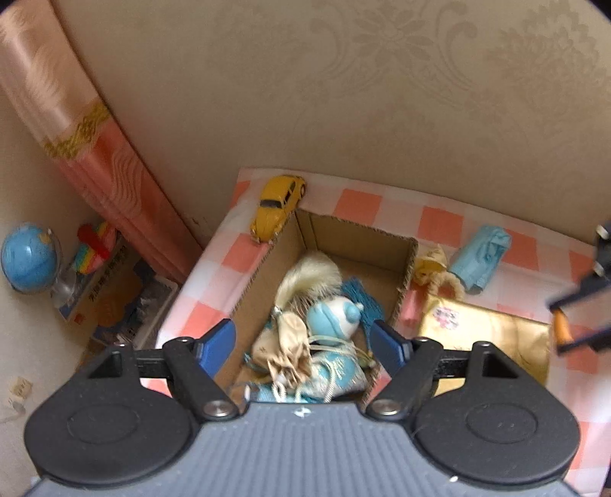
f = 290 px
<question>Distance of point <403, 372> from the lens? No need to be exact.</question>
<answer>approx. 8cm</answer>
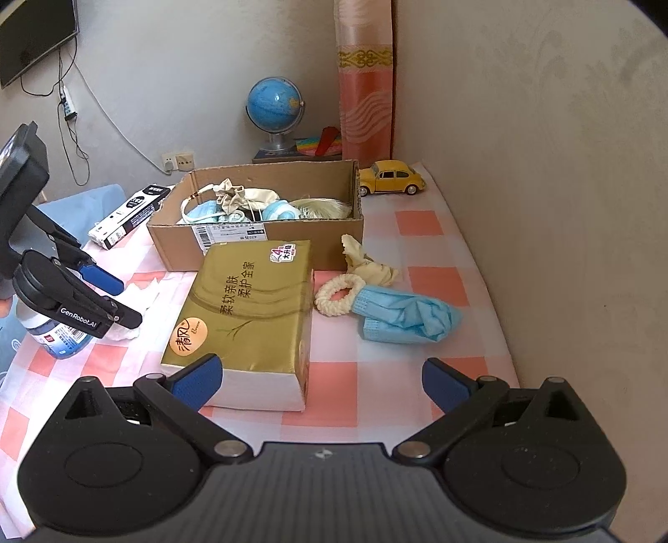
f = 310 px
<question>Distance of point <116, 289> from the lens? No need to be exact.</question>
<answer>approx. 26cm</answer>
